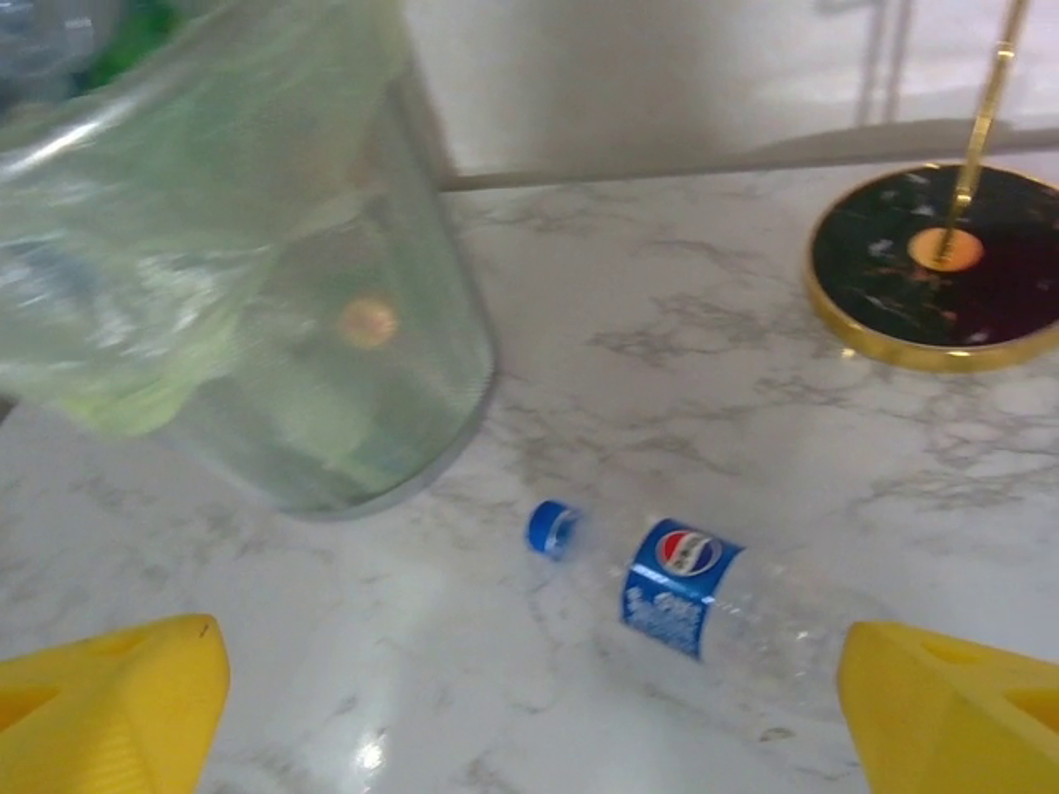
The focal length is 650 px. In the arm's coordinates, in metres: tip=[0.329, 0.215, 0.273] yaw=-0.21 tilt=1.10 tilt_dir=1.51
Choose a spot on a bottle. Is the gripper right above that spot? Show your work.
Bottle: pixel (745, 611)
Going straight down, the gripper lands: below the picture
Error right in the picture: about 0.035 m
Error up in the picture: about 0.071 m
Picture right, in the arm's axes = (cos(yaw), sin(yaw)) = (cos(-0.21), sin(-0.21)) = (0.978, -0.208)
Picture up, in the arm's axes = (-sin(yaw), cos(yaw)) = (0.208, 0.978)
Move = error right * picture right + error up * picture up = 0.035 * (0.978, -0.208) + 0.071 * (0.208, 0.978) = (0.049, 0.062) m
New position = tip + move = (0.329, 0.215) + (0.049, 0.062) = (0.378, 0.277) m
Length of the move = sqrt(0.049^2 + 0.062^2) = 0.079 m
Lined up (within 0.02 m)? 0.079 >= 0.02, so no
